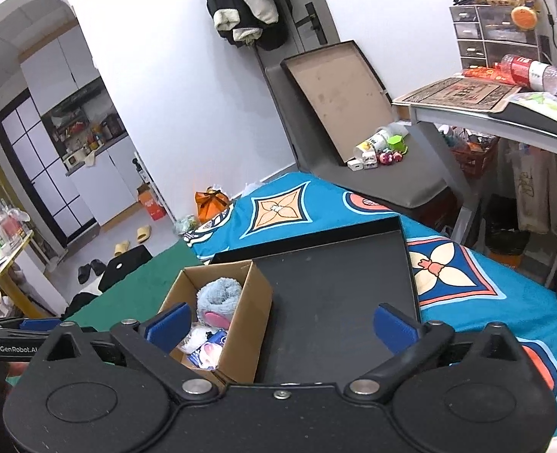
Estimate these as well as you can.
the surface at (357,57) camera depth ... 0.937 meters
estimated 3D distance, the surface at (410,44) to the surface at (376,146) ... 0.392 meters
range to the surface at (410,44) ... 0.735 meters
3D distance between the surface at (431,34) and the surface at (357,57) ... 0.346 meters
the surface at (238,250) distance to camera ... 0.623 meters
distant one of the surface at (149,217), the surface at (431,34) ... The surface at (149,217)
farther one between the surface at (376,146) and the surface at (254,114) ... The surface at (254,114)
line length the surface at (254,114) to the surface at (149,217) ... 1.338 meters
